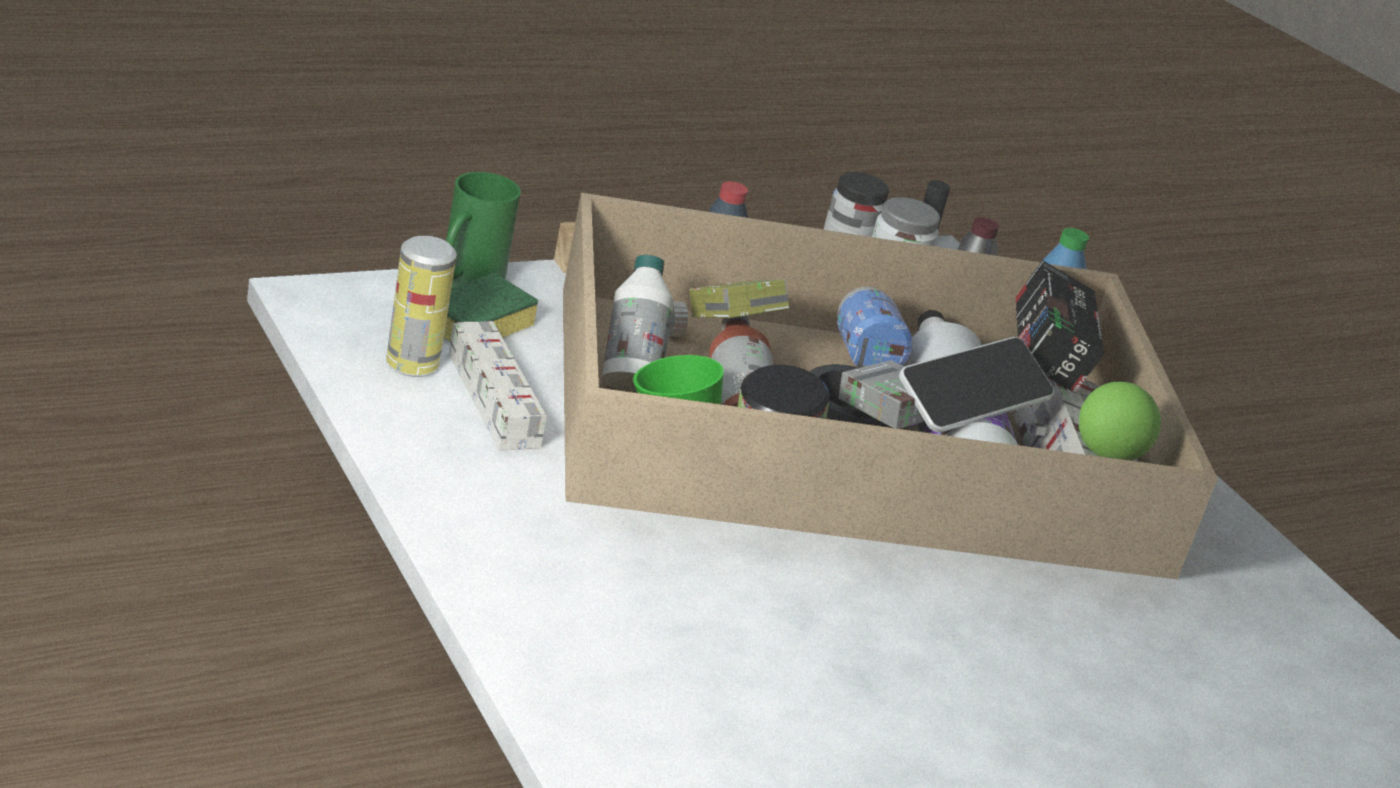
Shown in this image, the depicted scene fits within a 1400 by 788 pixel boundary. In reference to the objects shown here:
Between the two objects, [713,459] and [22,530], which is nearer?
[713,459]

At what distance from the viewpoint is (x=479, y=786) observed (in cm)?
251.2

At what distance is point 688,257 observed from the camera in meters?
2.184

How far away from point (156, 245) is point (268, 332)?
4.963 ft

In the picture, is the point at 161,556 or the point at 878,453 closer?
the point at 878,453

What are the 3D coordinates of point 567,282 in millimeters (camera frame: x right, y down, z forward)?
(-141, -119, 2162)

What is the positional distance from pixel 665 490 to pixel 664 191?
2239 millimetres

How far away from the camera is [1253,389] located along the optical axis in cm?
383.4

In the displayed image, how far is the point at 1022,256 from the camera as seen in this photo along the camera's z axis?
4.129m

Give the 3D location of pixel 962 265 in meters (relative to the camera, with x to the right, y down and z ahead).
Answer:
(0.286, -0.140, 2.210)

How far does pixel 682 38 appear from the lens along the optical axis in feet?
15.663

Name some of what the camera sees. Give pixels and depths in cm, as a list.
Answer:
- mug [482, 225]: 211.1 cm
- can [785, 391]: 191.6 cm

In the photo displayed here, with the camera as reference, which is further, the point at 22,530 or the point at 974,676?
the point at 22,530

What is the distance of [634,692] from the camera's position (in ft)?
5.441

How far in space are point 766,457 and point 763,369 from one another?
0.117m

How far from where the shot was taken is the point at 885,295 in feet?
6.980

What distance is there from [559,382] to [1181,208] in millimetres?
2774

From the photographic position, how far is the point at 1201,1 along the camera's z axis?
5.823 m
